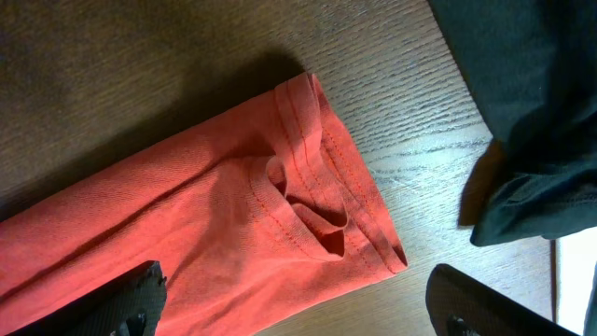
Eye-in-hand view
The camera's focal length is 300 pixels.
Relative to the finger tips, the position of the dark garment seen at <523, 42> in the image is higher.
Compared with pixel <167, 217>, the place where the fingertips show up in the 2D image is lower.
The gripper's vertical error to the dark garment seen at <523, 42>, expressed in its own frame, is 6.6 cm up.
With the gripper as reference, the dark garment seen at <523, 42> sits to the right.
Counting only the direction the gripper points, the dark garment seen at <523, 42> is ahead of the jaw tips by 7.6 cm.
